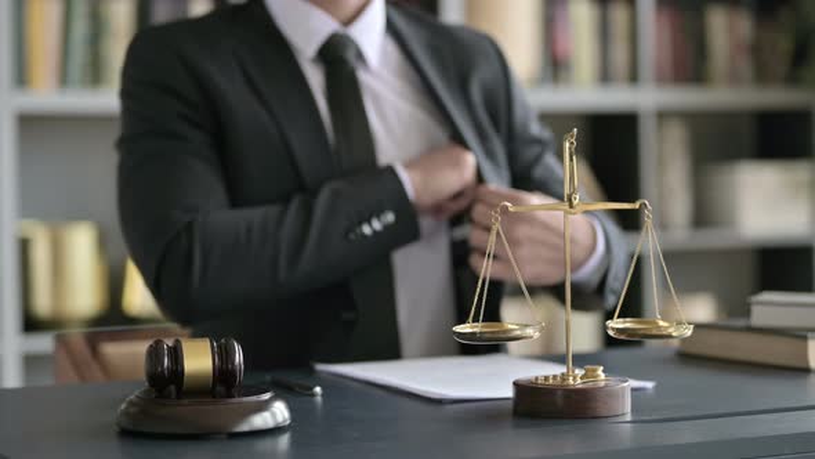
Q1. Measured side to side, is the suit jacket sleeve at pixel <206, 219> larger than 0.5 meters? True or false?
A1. false

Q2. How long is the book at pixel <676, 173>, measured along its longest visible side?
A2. 0.21 meters

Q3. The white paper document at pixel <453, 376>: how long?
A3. 0.30 meters

